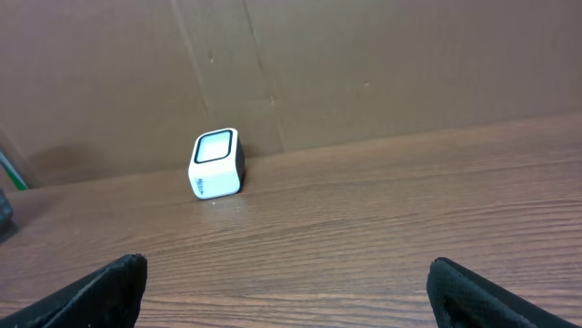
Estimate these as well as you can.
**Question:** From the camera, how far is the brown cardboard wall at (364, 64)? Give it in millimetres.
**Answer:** around 545 millimetres

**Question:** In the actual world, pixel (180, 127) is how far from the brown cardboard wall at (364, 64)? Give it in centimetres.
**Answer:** around 42.6 centimetres

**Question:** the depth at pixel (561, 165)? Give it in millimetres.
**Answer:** around 393 millimetres

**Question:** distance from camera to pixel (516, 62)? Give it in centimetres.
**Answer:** around 49.8 centimetres

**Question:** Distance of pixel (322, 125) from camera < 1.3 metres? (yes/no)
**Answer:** yes

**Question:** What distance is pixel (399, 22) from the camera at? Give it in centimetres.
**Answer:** around 50.2 centimetres

